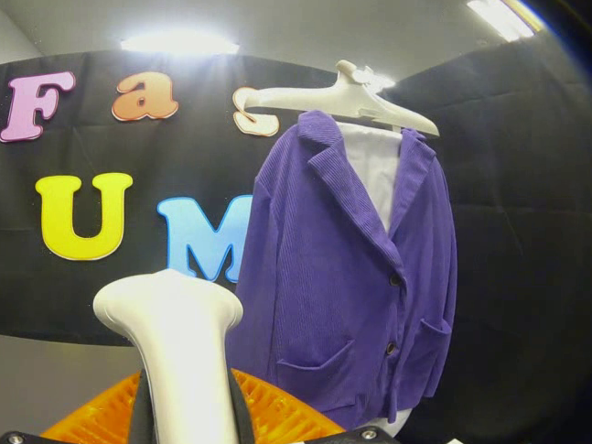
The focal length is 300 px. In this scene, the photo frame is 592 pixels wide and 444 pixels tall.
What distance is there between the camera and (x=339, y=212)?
0.363 metres

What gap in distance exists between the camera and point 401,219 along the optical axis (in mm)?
375

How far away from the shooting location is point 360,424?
1.109 ft

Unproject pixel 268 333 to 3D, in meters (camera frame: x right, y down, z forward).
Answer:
(-0.027, 0.157, 0.348)

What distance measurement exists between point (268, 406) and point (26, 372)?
1.289 ft

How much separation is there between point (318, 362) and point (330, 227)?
0.618 feet

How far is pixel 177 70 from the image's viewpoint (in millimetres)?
853

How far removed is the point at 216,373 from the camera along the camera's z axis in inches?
4.33

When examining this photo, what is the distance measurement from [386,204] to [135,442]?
40.1 cm

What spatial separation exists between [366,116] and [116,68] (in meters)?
0.852

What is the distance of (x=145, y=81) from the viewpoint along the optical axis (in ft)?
2.619

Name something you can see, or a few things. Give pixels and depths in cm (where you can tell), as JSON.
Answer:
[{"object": "white hanger", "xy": [340, 99]}, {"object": "garment steamer", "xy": [180, 391], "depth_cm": 9.5}, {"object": "purple jacket", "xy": [345, 271], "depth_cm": 36.0}, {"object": "white garment", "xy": [374, 161], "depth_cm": 40.7}]

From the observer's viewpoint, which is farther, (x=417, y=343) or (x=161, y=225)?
(x=161, y=225)

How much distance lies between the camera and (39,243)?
600 millimetres

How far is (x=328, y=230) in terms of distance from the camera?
0.356 meters

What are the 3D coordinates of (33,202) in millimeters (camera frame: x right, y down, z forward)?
(-710, -82, 597)

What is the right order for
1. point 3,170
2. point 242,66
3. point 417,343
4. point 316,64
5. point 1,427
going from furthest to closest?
point 316,64
point 242,66
point 3,170
point 417,343
point 1,427

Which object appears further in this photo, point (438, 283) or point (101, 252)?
point (101, 252)
